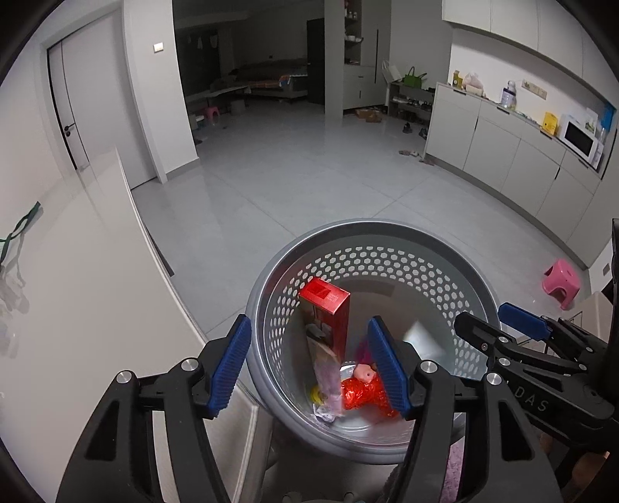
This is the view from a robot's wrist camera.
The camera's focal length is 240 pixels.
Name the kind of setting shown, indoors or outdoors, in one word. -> Indoors
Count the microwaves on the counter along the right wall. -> There is one microwave on the counter.
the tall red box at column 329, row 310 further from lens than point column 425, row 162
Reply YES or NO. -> NO
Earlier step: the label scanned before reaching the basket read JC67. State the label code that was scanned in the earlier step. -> The code was JC67.
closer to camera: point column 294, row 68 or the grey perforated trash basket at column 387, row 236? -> the grey perforated trash basket at column 387, row 236
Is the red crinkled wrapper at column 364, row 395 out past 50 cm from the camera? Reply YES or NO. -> NO
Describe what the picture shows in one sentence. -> Black gripper jaws with blue pads are held over a grey perforated basket containing a red box and other items, in a room with a grey tiled floor and white cabinets.
